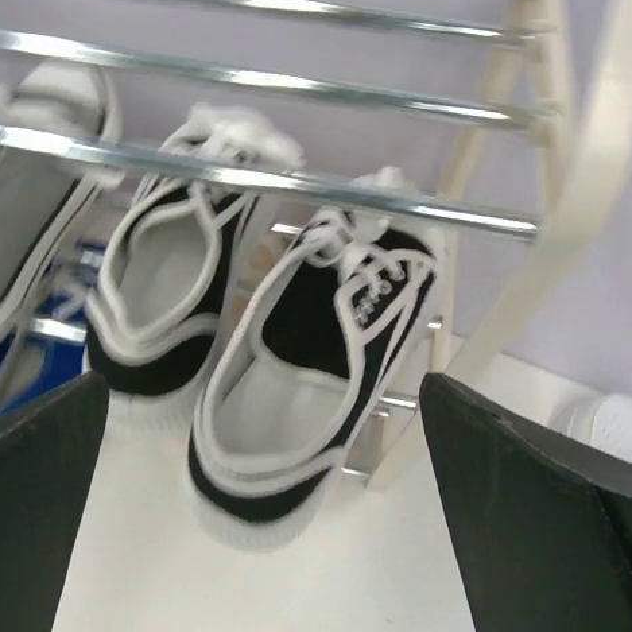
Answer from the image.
Euclidean distance to the black-and-white sneaker located at (328, 328) from fingertips - 13.1 centimetres
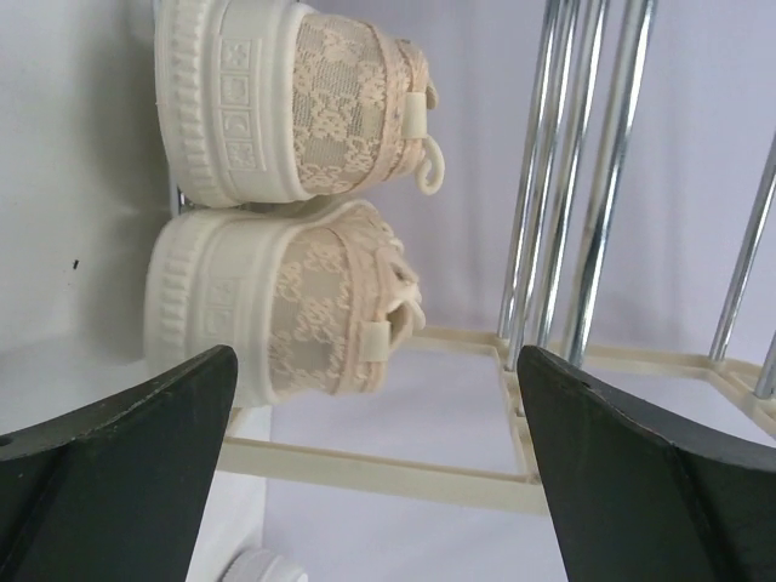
Euclidean distance to the beige sneaker located at (289, 103) from fingertips - 8.7 centimetres
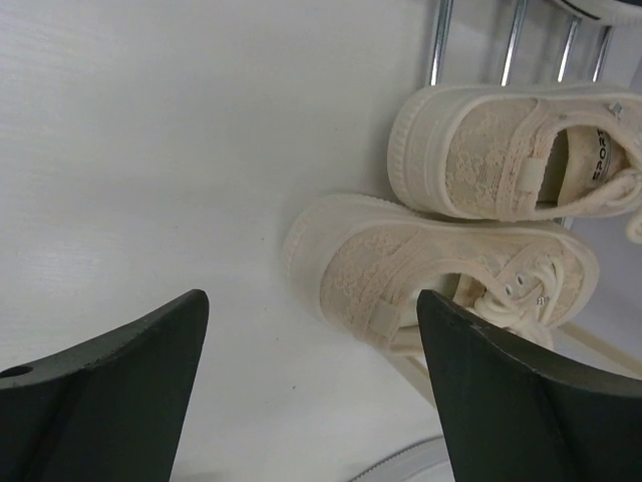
Euclidean distance to the beige sneaker located at (362, 256) from fingertips - 8.3 centimetres
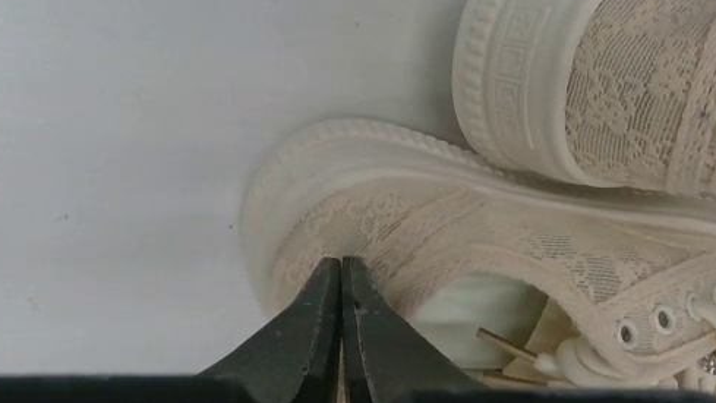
Euclidean distance to the beige sneaker located at (633, 62) from fingertips - 9.1 centimetres
